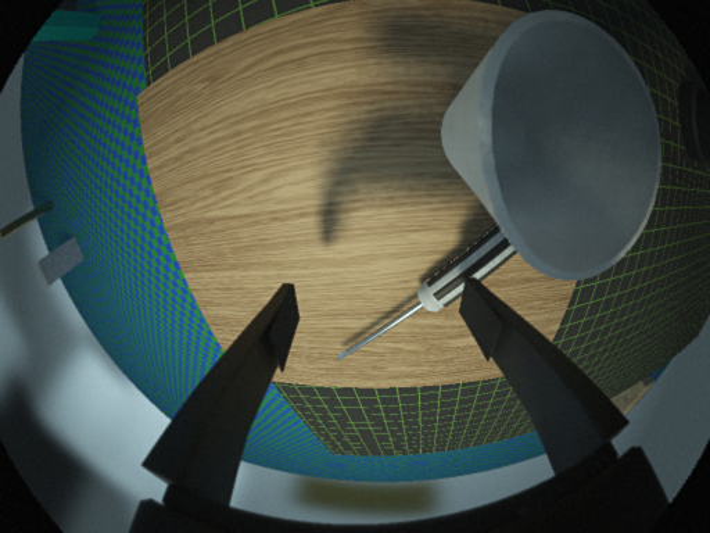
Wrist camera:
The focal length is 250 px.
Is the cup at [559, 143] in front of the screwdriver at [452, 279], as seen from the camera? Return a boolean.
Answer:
true
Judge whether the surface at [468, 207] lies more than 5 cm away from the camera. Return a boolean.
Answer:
true
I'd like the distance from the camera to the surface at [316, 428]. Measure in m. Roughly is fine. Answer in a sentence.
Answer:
The camera is separated from the surface at [316, 428] by 0.30 m.
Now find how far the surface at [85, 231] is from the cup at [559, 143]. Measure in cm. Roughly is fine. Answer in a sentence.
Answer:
The distance from the cup at [559, 143] to the surface at [85, 231] is 259 cm.
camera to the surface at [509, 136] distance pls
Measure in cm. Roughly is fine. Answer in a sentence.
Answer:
From where the picture was taken, the surface at [509, 136] is about 10 cm away.
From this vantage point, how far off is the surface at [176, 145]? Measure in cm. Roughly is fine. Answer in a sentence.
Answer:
From the lens, the surface at [176, 145] is about 13 cm away.
